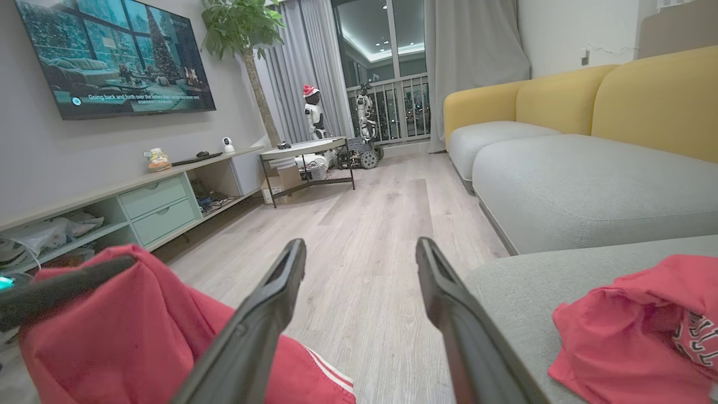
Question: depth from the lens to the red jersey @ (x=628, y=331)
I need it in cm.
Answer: about 23.0 cm

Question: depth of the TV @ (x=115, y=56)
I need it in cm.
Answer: about 164.1 cm

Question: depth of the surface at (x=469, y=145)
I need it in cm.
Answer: about 177.0 cm

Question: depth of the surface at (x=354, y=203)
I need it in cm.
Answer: about 209.9 cm

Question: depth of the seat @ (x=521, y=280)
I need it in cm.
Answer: about 42.8 cm

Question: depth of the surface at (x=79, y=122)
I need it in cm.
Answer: about 148.8 cm

